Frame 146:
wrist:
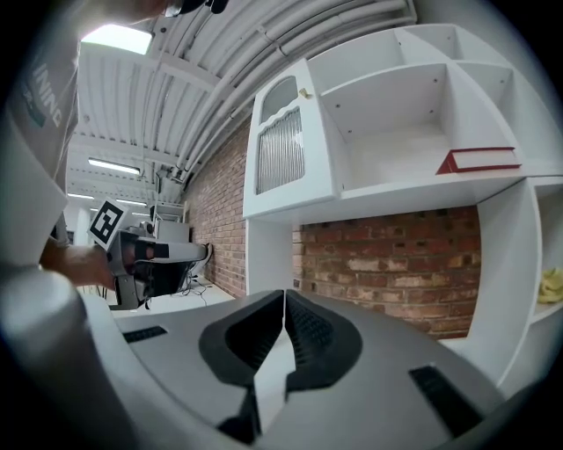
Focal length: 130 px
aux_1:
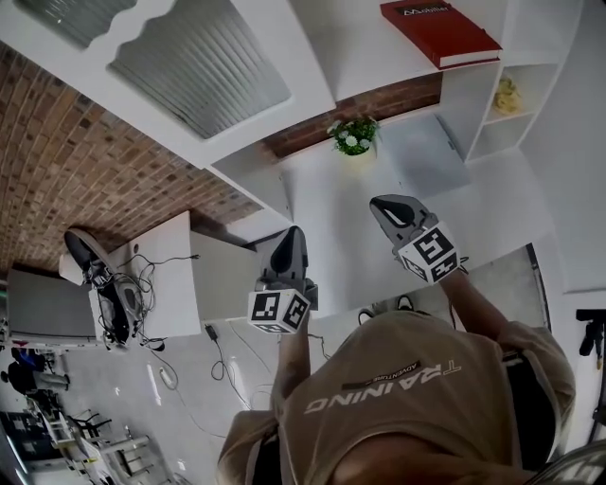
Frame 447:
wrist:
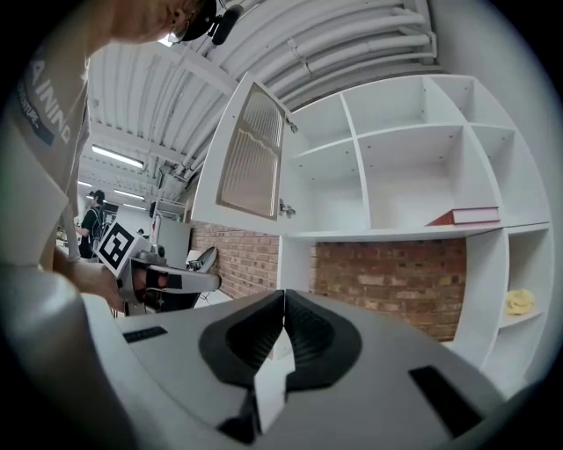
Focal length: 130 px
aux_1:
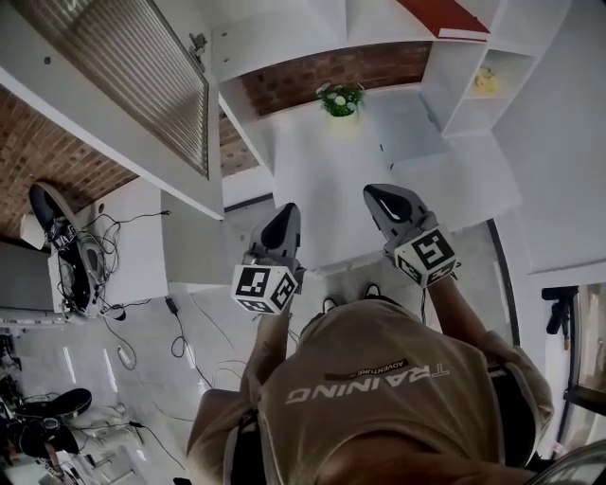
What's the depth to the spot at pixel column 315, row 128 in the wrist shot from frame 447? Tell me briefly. About 64.7 cm from the camera.
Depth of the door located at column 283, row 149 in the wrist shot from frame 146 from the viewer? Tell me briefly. The depth is 34.0 cm.
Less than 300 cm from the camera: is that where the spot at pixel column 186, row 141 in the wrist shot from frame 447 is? yes
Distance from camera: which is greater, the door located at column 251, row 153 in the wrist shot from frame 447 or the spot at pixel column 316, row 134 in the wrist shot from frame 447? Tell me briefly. The spot at pixel column 316, row 134 in the wrist shot from frame 447 is farther.
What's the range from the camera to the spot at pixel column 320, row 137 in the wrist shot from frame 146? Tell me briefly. Approximately 25.8 cm.
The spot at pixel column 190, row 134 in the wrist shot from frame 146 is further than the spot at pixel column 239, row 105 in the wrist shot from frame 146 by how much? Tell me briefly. Just about 21.9 cm.
